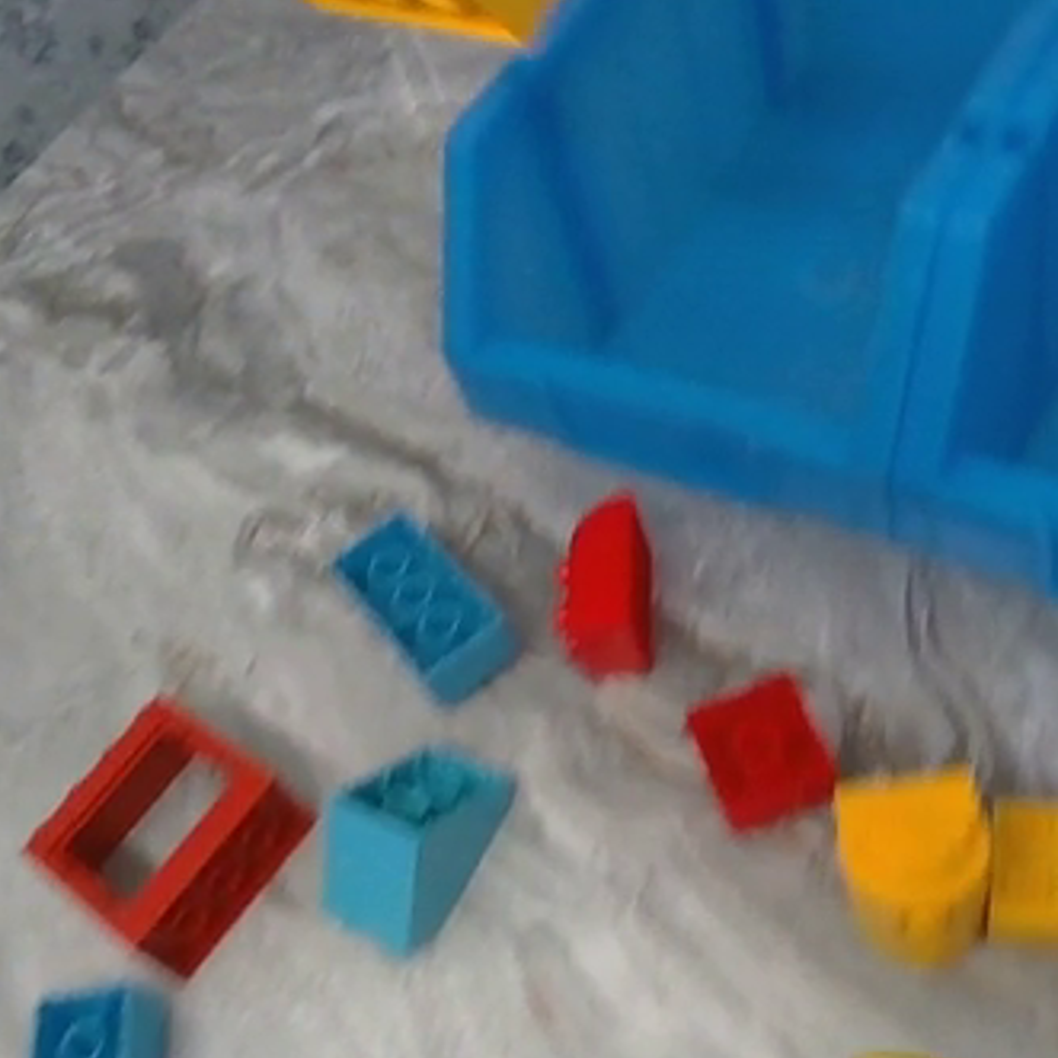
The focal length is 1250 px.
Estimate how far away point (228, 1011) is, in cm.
36.4
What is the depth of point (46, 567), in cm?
49.1
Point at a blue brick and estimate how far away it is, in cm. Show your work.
Location: (407, 583)
Edge pixels: (390, 636), (468, 575)
Size in the image = sqrt((468 - 390)**2 + (636 - 575)**2) = 99 px
Actual size ~ 3.2 cm
Distance from the camera = focal length * actual size / size in the image = 1250 * 3.2 / 99 = 40.4 cm
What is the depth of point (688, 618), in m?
0.389
